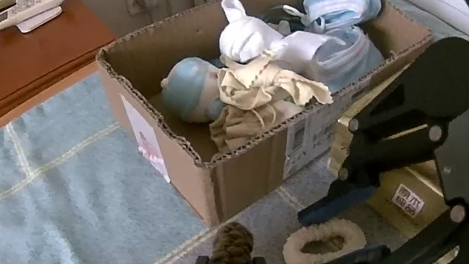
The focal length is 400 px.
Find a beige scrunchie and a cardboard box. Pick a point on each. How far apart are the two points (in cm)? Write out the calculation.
Beige scrunchie: at (341, 228), depth: about 24.0 cm
Cardboard box: at (220, 182), depth: about 21.8 cm
Offset across the image: about 8.1 cm
Depth offset = 24.0 - 21.8 = 2.2 cm
Total distance = sqrt(offset across the image^2 + depth offset^2) = sqrt(8.1^2 + 2.2^2) = 8.4 cm
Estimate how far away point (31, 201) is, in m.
0.28
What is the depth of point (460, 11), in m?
0.39
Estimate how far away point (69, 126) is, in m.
0.32
